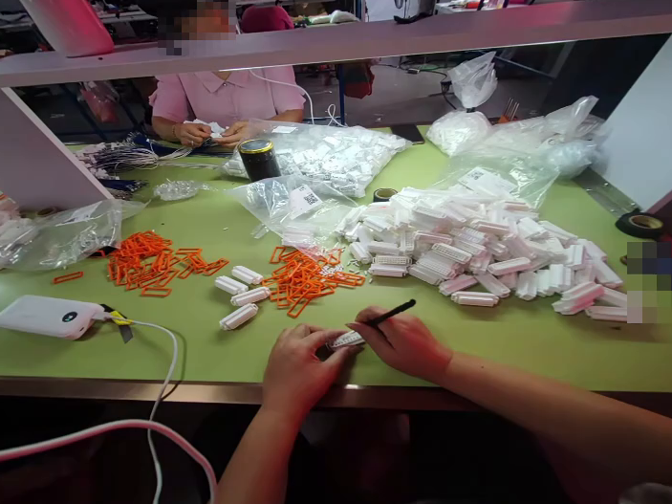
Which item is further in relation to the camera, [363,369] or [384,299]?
[384,299]

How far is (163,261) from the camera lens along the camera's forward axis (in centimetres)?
54.2

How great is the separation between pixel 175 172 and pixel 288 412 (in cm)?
79.0

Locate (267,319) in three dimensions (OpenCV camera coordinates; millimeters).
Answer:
(-100, 128, 447)

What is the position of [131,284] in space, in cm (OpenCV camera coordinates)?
(-34.8, 7.2, 51.1)

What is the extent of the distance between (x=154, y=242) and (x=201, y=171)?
0.336 meters

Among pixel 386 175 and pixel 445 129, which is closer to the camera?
pixel 386 175

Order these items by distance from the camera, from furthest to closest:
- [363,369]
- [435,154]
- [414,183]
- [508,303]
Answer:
[435,154] → [414,183] → [508,303] → [363,369]

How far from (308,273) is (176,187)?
17.19 inches

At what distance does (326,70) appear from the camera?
156.92 inches

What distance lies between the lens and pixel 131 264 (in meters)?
0.534

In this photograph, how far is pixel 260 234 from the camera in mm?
571

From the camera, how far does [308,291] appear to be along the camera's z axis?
472mm

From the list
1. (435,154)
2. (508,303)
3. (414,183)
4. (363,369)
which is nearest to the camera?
(363,369)

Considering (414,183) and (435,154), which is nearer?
(414,183)

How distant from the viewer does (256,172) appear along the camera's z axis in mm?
580

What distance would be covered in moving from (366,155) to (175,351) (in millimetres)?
595

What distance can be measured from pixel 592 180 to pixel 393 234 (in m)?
0.487

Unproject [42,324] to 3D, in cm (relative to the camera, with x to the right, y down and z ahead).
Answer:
(-42.1, 13.8, 42.4)

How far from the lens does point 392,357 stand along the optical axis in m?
0.339

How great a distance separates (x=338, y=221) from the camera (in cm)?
57.8

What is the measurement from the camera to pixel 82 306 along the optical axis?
44.8 cm

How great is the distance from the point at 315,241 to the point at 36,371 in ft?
1.529
